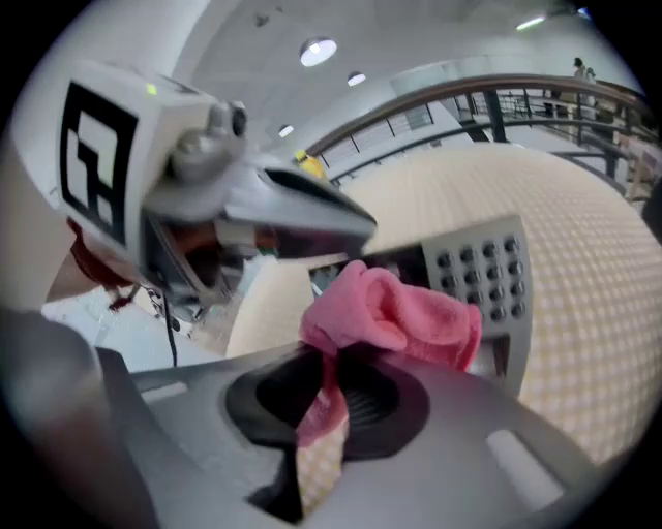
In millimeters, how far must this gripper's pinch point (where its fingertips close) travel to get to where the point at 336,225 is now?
77

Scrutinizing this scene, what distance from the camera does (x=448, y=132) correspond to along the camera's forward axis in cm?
56.4

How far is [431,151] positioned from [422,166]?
17.4 centimetres

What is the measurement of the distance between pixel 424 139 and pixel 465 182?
0.66 metres

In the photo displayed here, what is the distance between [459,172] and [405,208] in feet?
0.62

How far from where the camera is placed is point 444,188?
0.29 metres

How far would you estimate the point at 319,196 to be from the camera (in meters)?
0.12

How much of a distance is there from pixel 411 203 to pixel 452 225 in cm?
13.6

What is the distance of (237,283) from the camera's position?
11.6 centimetres

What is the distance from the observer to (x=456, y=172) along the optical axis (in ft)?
1.00

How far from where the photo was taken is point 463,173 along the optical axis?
0.29 m

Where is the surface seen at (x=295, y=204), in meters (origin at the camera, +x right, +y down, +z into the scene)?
(-0.024, -0.035, 0.093)

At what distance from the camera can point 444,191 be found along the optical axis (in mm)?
285

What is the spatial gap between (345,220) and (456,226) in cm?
21.8

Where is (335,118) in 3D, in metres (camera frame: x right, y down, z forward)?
(0.112, -6.067, 5.276)

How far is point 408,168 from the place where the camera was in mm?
478

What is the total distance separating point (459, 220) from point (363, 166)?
828mm

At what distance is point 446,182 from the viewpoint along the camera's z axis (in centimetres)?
30.2

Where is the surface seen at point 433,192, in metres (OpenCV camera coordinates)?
(0.231, -0.156, 0.304)
